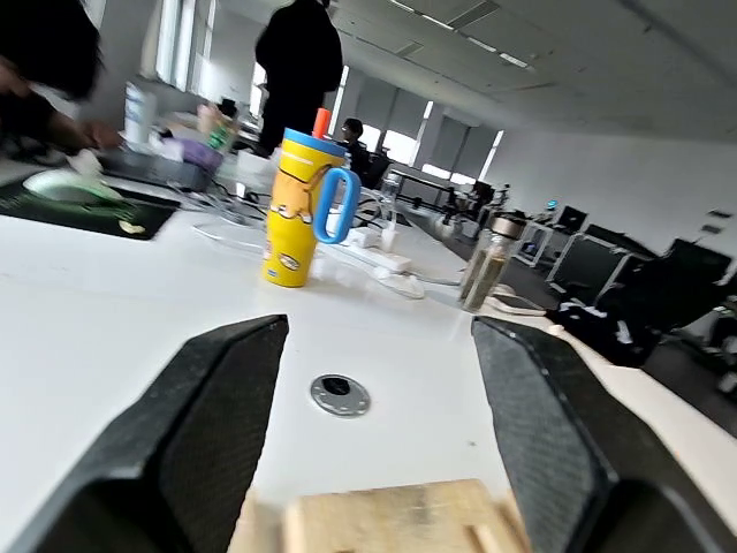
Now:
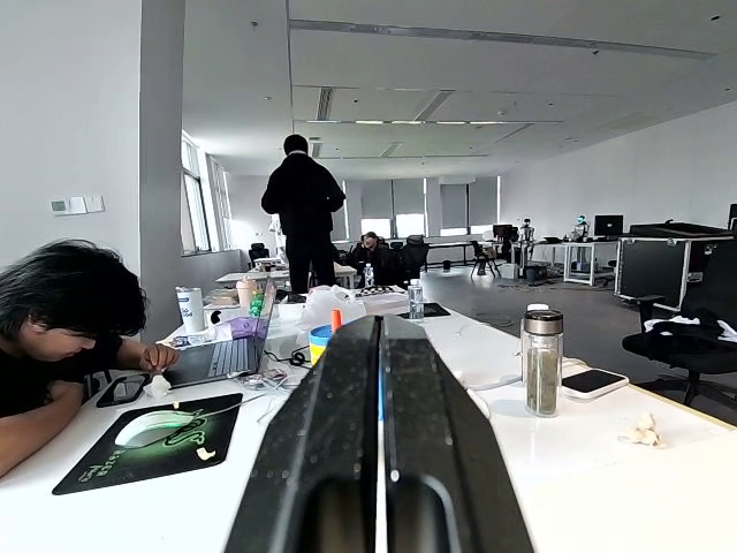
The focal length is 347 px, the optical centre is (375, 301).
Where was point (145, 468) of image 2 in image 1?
[56, 217]
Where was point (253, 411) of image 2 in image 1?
[191, 219]
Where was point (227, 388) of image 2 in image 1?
[165, 193]
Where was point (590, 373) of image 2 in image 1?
[516, 299]
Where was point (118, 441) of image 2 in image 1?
[28, 185]
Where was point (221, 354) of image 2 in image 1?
[165, 167]
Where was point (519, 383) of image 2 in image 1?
[457, 287]
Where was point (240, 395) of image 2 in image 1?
[178, 203]
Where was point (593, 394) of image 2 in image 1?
[514, 311]
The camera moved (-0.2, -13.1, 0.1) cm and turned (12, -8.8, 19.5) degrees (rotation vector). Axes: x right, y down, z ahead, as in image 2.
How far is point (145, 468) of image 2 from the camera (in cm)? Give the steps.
Same point in image 1: (56, 217)
Lens distortion: small
Corrected for the turn = (56, 217) rotated by (-12, 8.8, -19.5) degrees = (145, 385)
Shift in y = 385 - 468 = -83 px
Pixels from centre = 385 - 301 = 84 px
Depth = (focal length · move down - pixels from centre · move ahead) / shift = (347 · (-13.1) - 84 · 0.1) / (-83) = (-4545.7 - 8.4) / (-83) = -4554.1 / (-83) = 54.9 cm
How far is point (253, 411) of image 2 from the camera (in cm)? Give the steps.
Same point in image 1: (191, 219)
Lens distortion: small
Corrected for the turn = (191, 219) rotated by (-12, 8.8, -19.5) degrees = (252, 347)
Shift in y = 347 - 411 = -64 px
Pixels from centre = 347 - 301 = 46 px
Depth = (focal length · move down - pixels from centre · move ahead) / shift = (347 · (-13.1) - 46 · 0.1) / (-64) = (-4545.7 - 4.6) / (-64) = -4550.3 / (-64) = 71.1 cm
